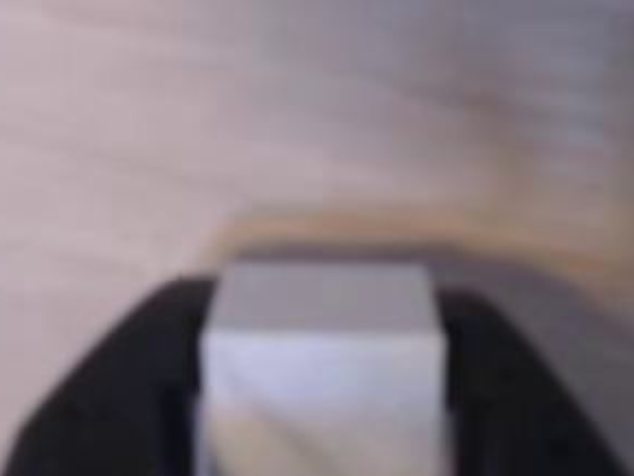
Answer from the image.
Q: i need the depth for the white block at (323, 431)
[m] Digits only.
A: 0.109
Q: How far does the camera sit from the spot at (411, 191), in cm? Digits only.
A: 13.9
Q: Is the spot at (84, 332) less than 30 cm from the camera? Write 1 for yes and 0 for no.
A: 1
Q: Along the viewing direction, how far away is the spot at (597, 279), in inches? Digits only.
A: 5.5
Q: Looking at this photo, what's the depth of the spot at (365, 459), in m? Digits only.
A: 0.110
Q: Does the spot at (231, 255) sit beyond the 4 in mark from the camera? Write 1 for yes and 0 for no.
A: 1
